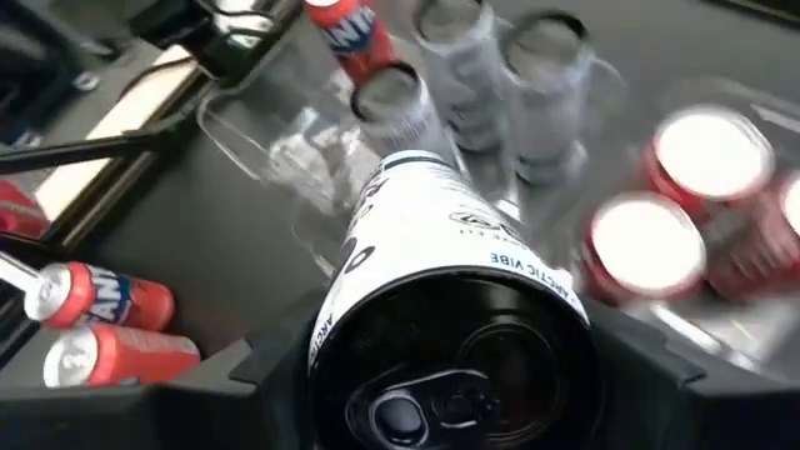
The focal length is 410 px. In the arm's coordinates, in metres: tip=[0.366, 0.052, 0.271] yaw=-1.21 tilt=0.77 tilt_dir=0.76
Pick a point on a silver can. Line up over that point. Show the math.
Silver can: pixel (545, 50)
Where the gripper would land: (440, 296)
Offset right in the picture: about 0.043 m
Offset up in the picture: about 0.175 m
Picture right, in the arm's axes = (cos(yaw), sin(yaw)) = (cos(-1.21), sin(-1.21)) = (0.353, -0.936)
Picture up, in the arm's axes = (-sin(yaw), cos(yaw)) = (0.936, 0.353)
Move = offset right * picture right + offset up * picture up = 0.043 * (0.353, -0.936) + 0.175 * (0.936, 0.353) = (0.179, 0.022) m
Goal = tip + move = (0.366, 0.052) + (0.179, 0.022) = (0.545, 0.074) m
Length of the move = sqrt(0.179^2 + 0.022^2) = 0.180 m
Lined up before moving (within 0.02 m)? 0.180 >= 0.02, so no
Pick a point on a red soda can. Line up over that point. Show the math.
Red soda can: pixel (101, 355)
Where the gripper would land: (440, 296)
Offset right in the picture: about -0.333 m
Offset up in the picture: about -0.008 m
Picture right, in the arm's axes = (cos(yaw), sin(yaw)) = (cos(-1.21), sin(-1.21)) = (0.353, -0.936)
Picture up, in the arm's axes = (-sin(yaw), cos(yaw)) = (0.936, 0.353)
Move = offset right * picture right + offset up * picture up = -0.333 * (0.353, -0.936) + (-0.008) * (0.936, 0.353) = (-0.125, 0.309) m
Goal = tip + move = (0.366, 0.052) + (-0.125, 0.309) = (0.241, 0.361) m
Length of the move = sqrt((-0.125)^2 + 0.309^2) = 0.333 m
Lined up before moving (within 0.02 m)? 0.333 >= 0.02, so no
